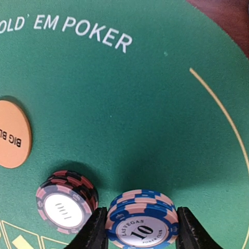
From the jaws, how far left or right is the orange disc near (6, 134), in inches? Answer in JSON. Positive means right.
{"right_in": -3.7}
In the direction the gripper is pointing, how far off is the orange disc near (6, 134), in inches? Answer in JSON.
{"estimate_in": 1.0}
